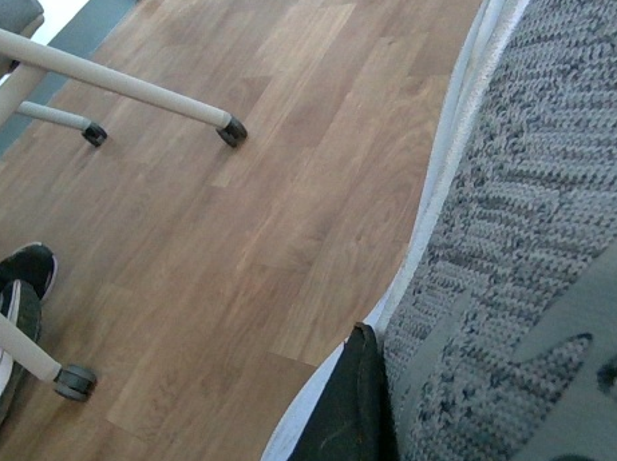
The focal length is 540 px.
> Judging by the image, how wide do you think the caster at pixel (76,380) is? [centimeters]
5 centimeters.
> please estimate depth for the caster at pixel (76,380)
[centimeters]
75 centimeters.
